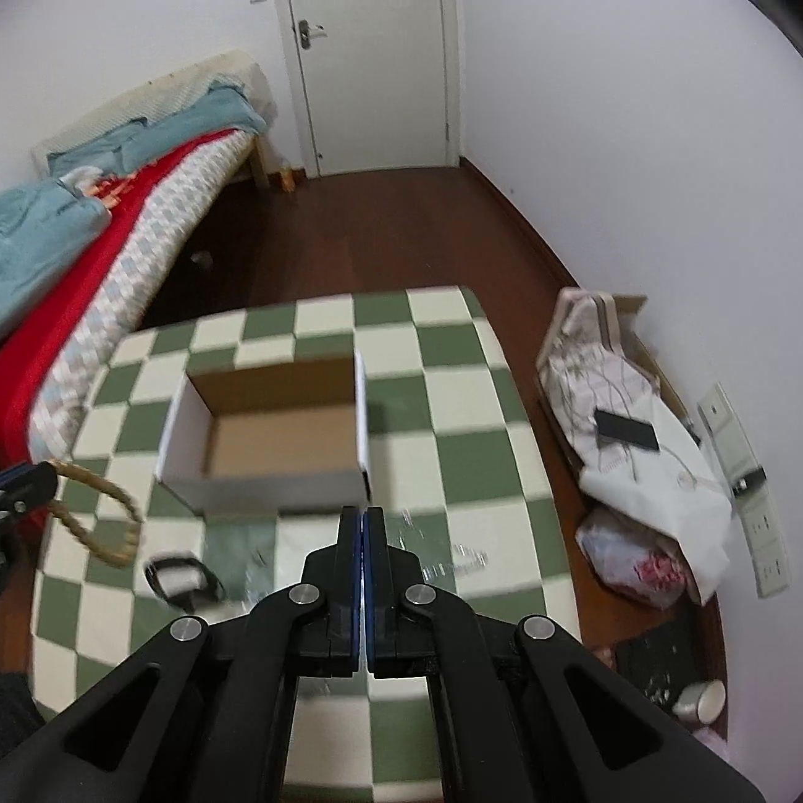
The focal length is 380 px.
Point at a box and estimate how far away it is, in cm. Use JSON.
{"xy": [270, 432], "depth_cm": 38.4}
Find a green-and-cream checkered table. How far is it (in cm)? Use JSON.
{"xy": [456, 395], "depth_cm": 39.1}
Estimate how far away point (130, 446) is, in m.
0.393
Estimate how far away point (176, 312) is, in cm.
125.9
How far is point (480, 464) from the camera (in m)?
0.344
